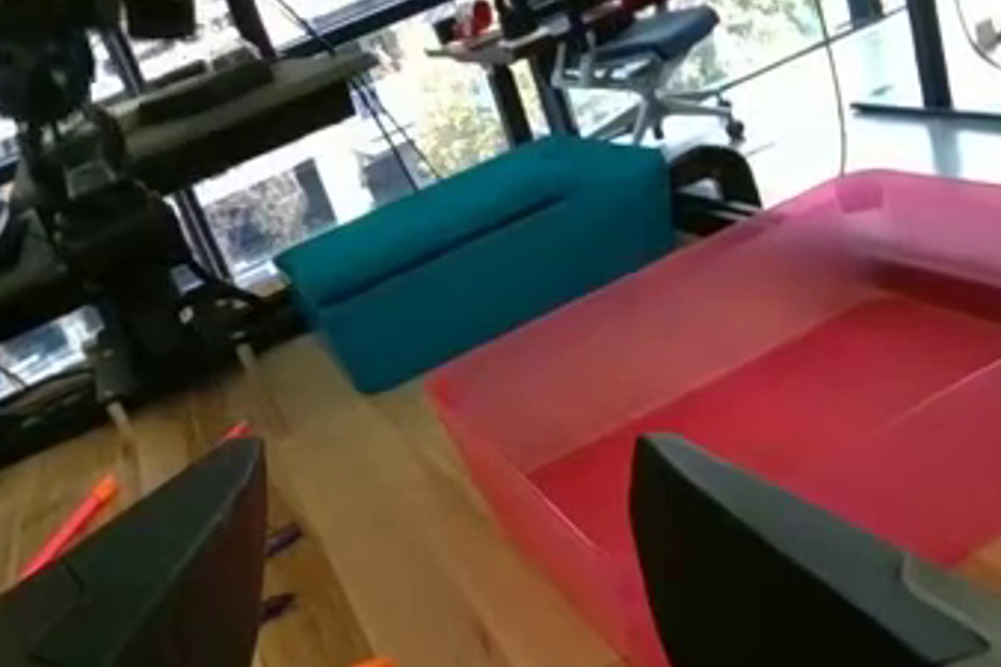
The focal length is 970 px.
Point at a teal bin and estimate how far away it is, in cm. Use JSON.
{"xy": [534, 229], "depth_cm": 62.5}
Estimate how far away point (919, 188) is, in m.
0.452
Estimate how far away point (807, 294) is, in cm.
49.3
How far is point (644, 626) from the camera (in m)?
0.297
